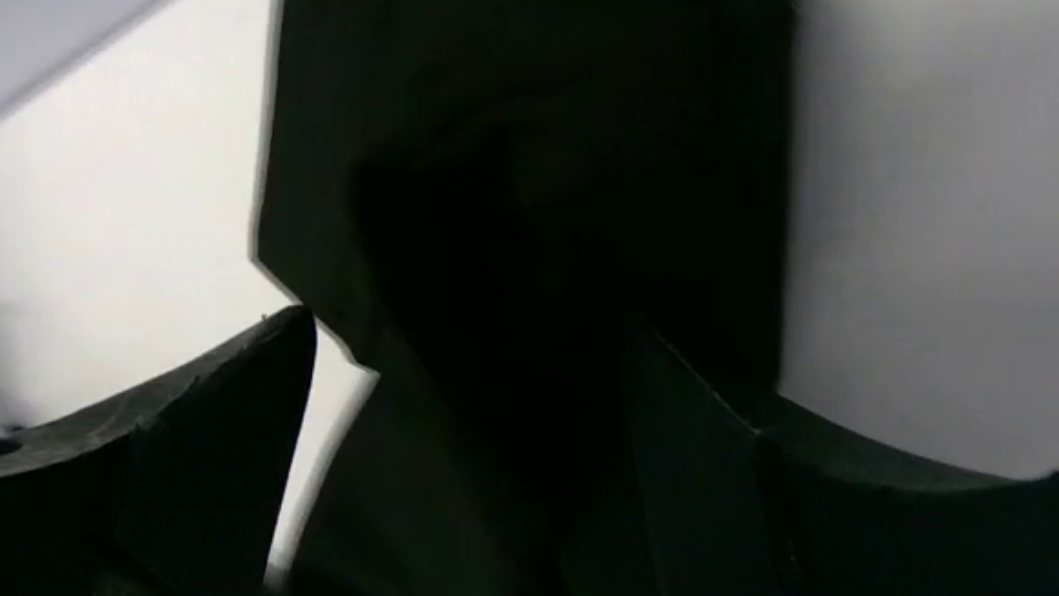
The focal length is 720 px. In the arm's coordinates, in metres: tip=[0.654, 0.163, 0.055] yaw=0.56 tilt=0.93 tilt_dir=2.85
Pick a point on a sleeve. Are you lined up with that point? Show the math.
Sleeve: pixel (533, 77)
Going straight down, the gripper lands at: (508, 310)
Gap right in the image ~ 0.007 m
Gap up in the image ~ 0.050 m
Image right, in the arm's axes = (cos(yaw), sin(yaw)) = (cos(0.56), sin(0.56)) = (0.847, 0.531)
Image up, in the arm's axes = (-sin(yaw), cos(yaw)) = (-0.531, 0.847)
Move = gap right * image right + gap up * image up = 0.007 * (0.847, 0.531) + 0.050 * (-0.531, 0.847) = (-0.021, 0.046) m
New position = tip + move = (0.654, 0.163) + (-0.021, 0.046) = (0.633, 0.209) m
Distance to move = sqrt((-0.021)**2 + 0.046**2) = 0.051 m
Lined up (within 0.02 m)? 0.051 >= 0.02, so no
